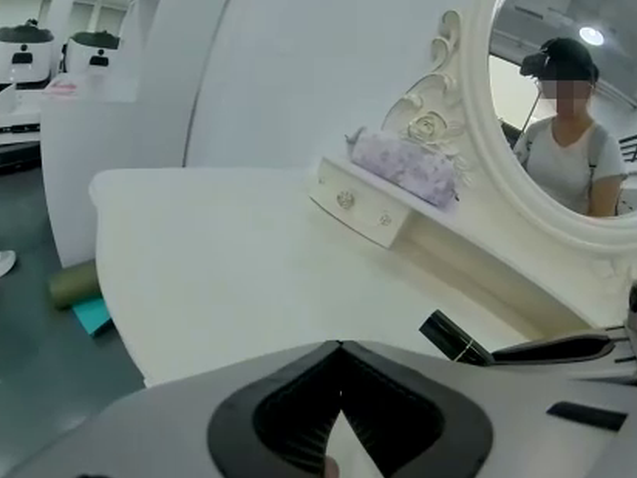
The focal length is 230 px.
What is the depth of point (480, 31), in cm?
28.3
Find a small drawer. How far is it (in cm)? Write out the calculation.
Pixel: (359, 208)
Edge pixels: (317, 180), (399, 230)
Size in the image = √((399 − 317)² + (230 − 180)²) = 96 px
True size ≈ 15.1 cm
Depth = focal length × true size ÷ size in the image = 230 × 15.1 ÷ 96 = 36.2 cm
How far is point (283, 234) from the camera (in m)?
0.271
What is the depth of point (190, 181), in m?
0.290
